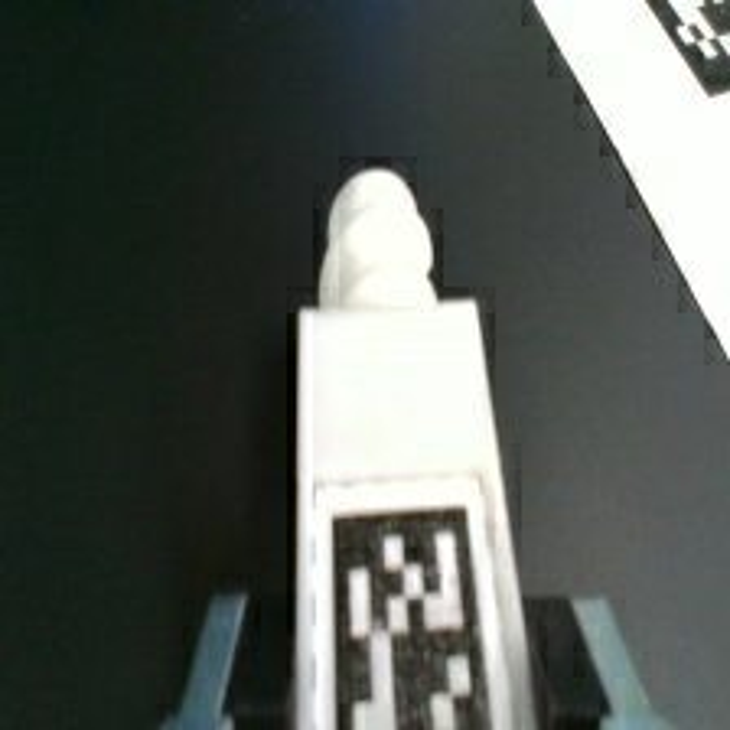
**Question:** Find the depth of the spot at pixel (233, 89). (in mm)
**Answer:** 151mm

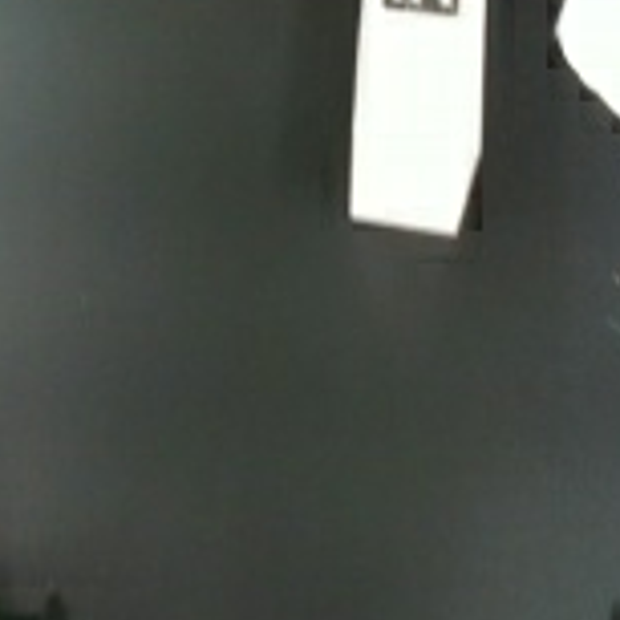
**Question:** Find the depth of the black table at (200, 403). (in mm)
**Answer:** 177mm

